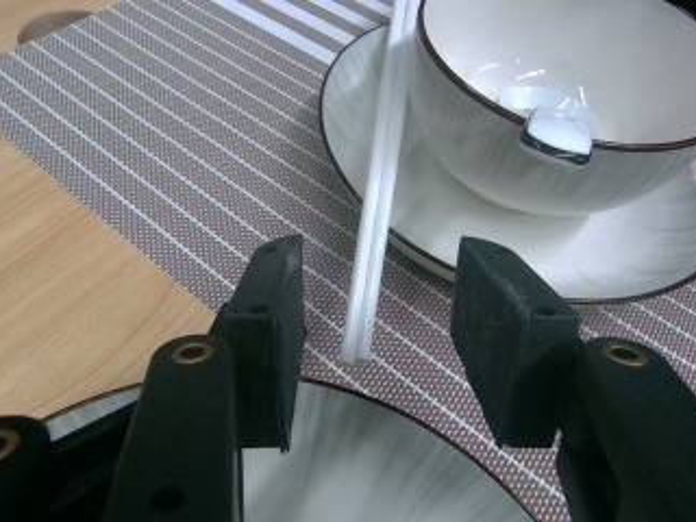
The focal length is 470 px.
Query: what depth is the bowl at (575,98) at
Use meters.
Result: 0.210 meters
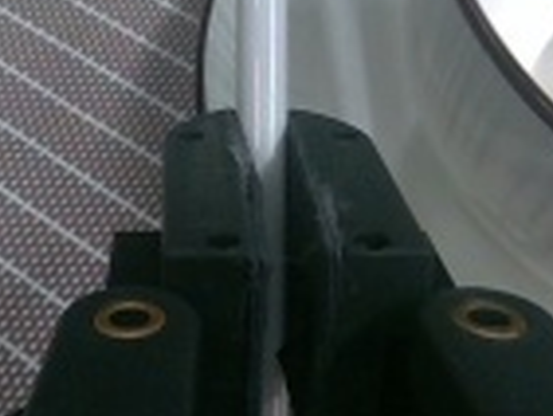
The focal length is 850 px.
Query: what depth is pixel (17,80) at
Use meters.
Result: 0.191 meters
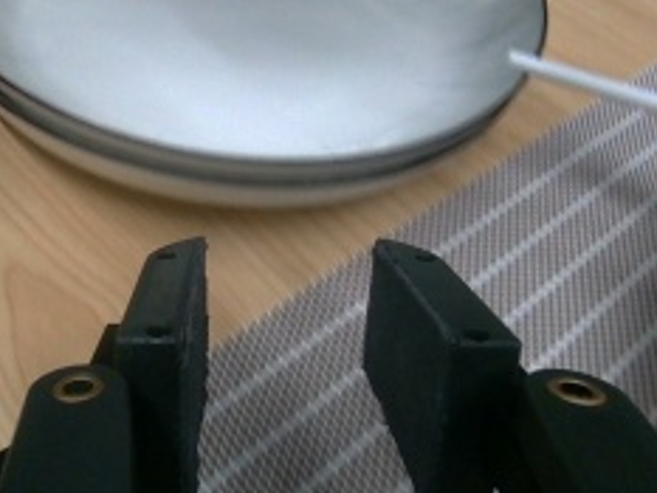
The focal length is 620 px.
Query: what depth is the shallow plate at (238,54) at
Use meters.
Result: 0.198 meters
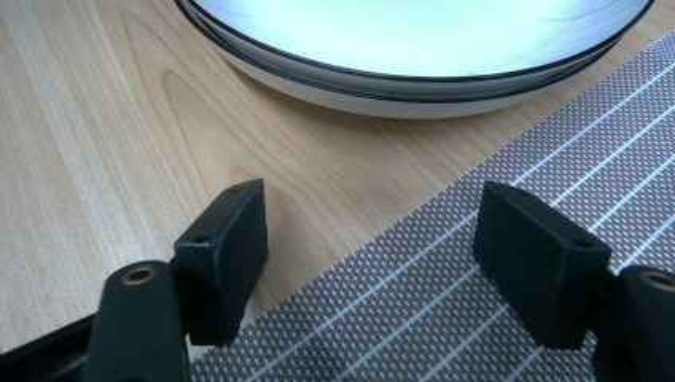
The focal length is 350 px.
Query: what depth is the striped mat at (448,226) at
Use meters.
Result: 0.109 meters
